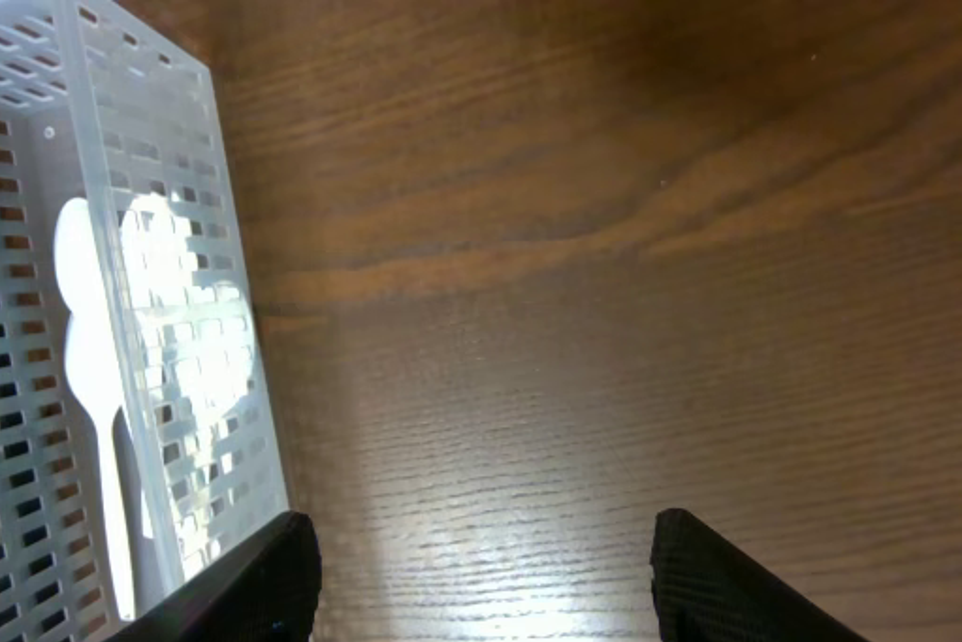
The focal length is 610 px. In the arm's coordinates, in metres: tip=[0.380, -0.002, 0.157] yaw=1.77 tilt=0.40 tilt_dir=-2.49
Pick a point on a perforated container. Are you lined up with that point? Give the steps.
Perforated container: at (48, 106)
Going straight down, the gripper lands at: (549, 391)
Offset right in the picture ≈ -0.238 m
Offset up in the picture ≈ 0.131 m
Picture right, in the arm's axes = (cos(yaw), sin(yaw)) = (cos(1.77), sin(1.77)) = (-0.198, 0.980)
Picture up, in the arm's axes = (-sin(yaw), cos(yaw)) = (-0.980, -0.198)
Move = offset right · picture right + offset up · picture up = -0.238 · (-0.198, 0.980) + 0.131 · (-0.980, -0.198) = (-0.081, -0.259) m
Target = tip + move = (0.380, -0.002) + (-0.081, -0.259) = (0.299, -0.261) m
Length of the move = √((-0.081)² + (-0.259)²) = 0.271 m
Lined up (within 0.02 m)? 0.271 ≥ 0.02, so no
